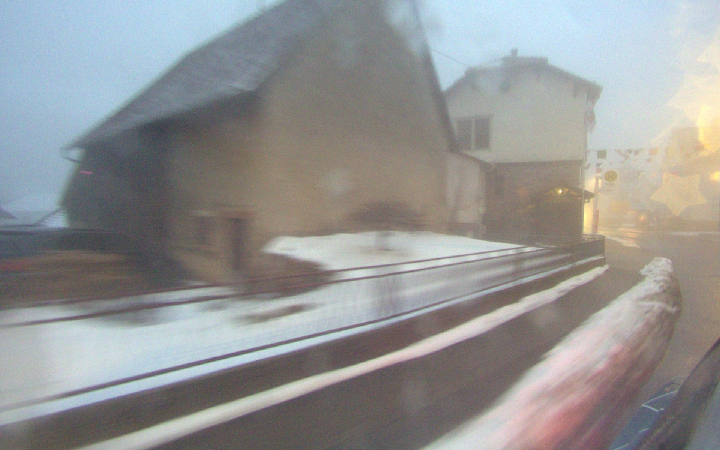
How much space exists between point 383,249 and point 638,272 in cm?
789

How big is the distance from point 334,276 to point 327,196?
3256 mm

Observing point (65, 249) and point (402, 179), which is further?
point (402, 179)

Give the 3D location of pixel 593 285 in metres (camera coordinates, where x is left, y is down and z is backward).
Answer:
(-5.34, 1.41, -8.34)

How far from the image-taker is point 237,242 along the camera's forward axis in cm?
910

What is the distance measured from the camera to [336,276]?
6621mm

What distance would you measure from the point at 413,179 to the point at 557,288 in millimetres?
6081

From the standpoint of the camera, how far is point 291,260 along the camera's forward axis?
21.1 feet

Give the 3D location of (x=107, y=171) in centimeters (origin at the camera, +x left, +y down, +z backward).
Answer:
(976, -186, -1464)

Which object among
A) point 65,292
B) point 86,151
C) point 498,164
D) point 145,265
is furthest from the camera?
point 498,164

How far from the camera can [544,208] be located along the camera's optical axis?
19.5 meters

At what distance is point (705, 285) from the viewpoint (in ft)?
30.2

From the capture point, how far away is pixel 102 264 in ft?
17.2

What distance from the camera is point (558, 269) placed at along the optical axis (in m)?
8.40

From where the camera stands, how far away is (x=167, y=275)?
935cm

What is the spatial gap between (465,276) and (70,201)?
64.7 ft

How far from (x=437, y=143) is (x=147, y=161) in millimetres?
9867

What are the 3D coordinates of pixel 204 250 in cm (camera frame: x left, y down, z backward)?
(397, 76, -981)

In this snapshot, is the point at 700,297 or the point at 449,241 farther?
the point at 449,241

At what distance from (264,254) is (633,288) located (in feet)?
26.4

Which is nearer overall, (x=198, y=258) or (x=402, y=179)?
(x=198, y=258)

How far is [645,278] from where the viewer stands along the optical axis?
950 cm

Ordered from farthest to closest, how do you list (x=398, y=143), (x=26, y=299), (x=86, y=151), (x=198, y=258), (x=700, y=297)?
(x=86, y=151)
(x=398, y=143)
(x=198, y=258)
(x=700, y=297)
(x=26, y=299)
